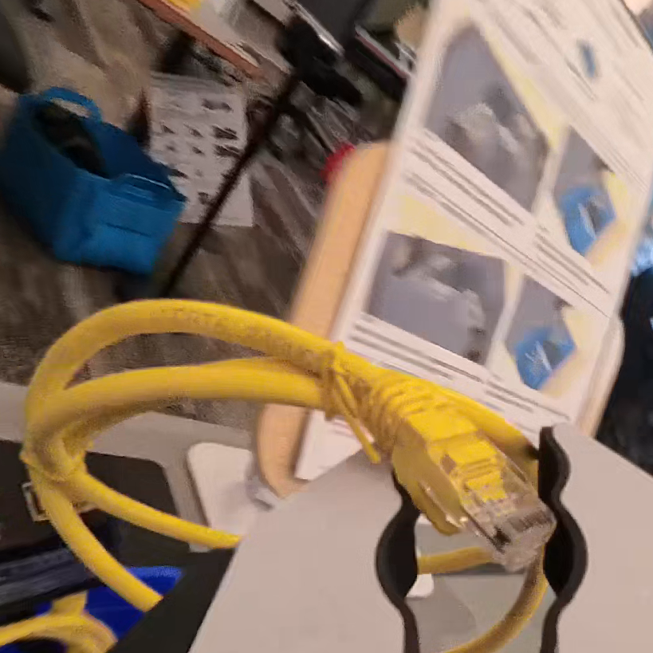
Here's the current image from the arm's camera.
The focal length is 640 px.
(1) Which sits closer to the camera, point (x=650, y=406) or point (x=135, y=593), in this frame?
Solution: Point (x=135, y=593) is the nearer one.
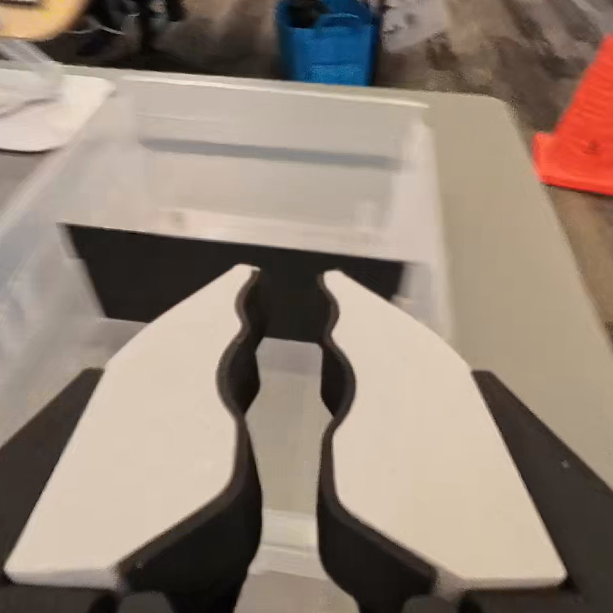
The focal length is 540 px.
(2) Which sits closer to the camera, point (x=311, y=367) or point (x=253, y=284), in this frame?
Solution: Point (x=253, y=284) is the nearer one.
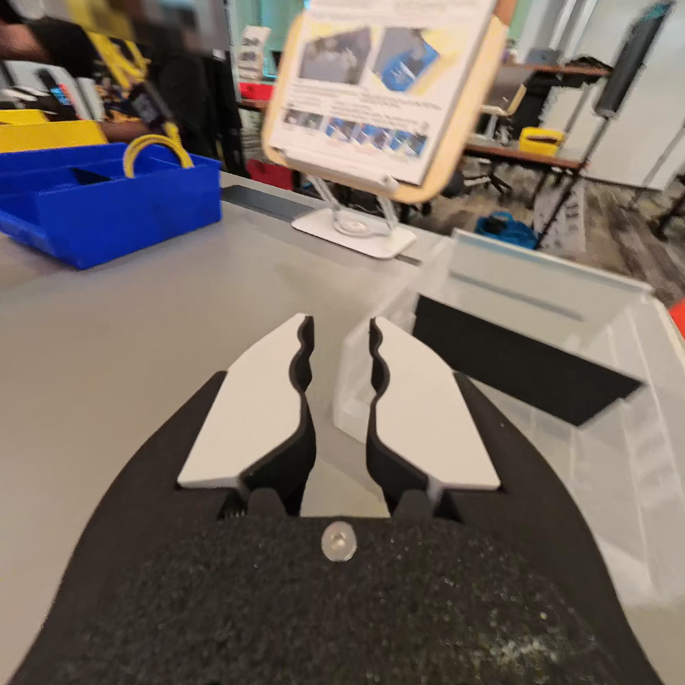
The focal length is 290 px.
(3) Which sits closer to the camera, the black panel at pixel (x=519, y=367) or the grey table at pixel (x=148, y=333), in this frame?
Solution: The black panel is the nearer one.
